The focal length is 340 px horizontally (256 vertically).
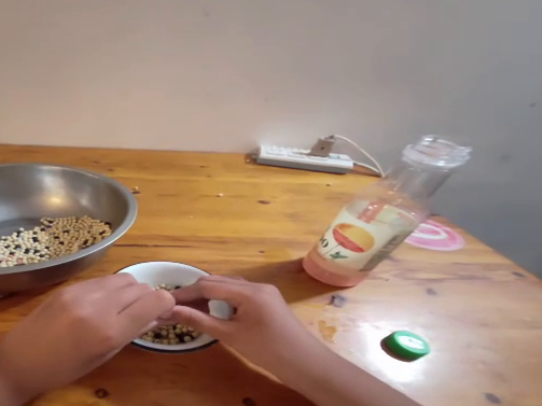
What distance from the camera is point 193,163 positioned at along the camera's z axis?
657 mm

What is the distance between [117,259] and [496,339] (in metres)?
0.373

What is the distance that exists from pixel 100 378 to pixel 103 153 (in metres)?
0.539

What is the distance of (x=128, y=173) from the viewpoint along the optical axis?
1.808 feet

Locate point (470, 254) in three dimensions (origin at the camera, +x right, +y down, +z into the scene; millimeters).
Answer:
(238, 93, 557)

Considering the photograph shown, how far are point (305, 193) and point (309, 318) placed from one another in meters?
0.322

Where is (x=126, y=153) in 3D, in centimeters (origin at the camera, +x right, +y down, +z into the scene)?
(-27.2, -13.8, 63.5)

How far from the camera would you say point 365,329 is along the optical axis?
1.154 ft

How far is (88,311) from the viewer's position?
159 millimetres

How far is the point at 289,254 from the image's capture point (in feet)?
1.446

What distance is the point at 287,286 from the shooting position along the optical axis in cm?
38.3

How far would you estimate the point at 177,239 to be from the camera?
0.405 metres

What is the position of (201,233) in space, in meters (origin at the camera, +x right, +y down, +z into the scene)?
(-0.084, 0.049, 0.431)

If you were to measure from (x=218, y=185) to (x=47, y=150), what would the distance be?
340 millimetres

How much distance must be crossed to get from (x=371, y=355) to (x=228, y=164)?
480 mm

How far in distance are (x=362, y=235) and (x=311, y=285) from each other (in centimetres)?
9.1

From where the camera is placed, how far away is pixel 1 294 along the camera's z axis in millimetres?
241

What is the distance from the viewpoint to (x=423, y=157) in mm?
338
